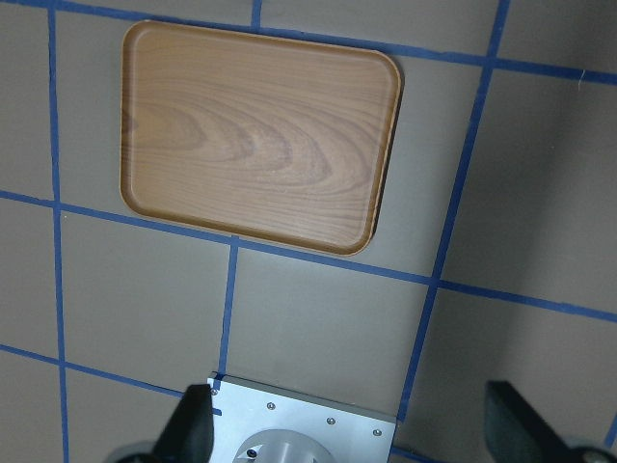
| width of the tray | 30.9 cm |
